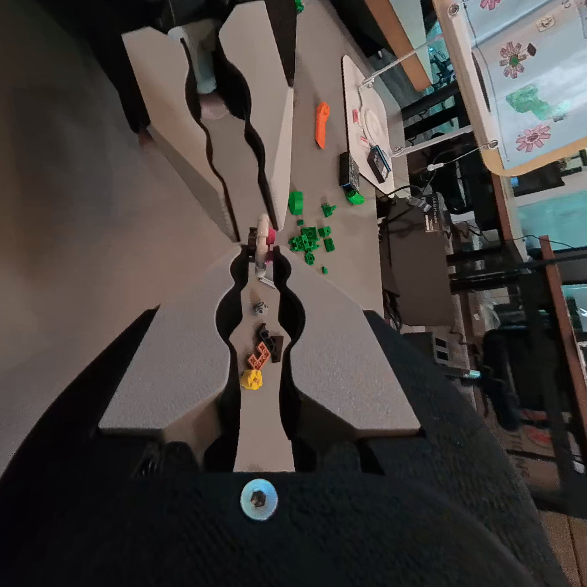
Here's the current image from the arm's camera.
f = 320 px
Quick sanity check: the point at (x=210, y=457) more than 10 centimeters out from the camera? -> Yes
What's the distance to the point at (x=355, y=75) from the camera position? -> I'd estimate 56.3 centimeters.
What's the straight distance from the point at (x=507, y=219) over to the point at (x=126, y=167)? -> That's roughly 173.8 centimeters.
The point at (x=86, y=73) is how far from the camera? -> Roughly 19.8 centimeters.
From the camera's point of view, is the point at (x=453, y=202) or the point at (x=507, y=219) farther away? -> The point at (x=453, y=202), by depth.
